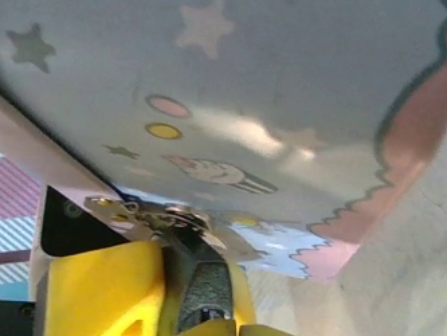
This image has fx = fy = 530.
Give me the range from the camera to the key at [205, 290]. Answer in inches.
The depth is 4.5 inches.
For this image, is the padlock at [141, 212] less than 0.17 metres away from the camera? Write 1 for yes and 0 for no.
1
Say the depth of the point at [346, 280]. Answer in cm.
Estimated at 31.7 centimetres.
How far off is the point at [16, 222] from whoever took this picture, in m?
Somewhere near 0.737 metres.
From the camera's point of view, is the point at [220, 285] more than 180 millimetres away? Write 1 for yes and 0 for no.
0
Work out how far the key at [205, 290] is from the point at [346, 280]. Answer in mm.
About 222 millimetres apart.
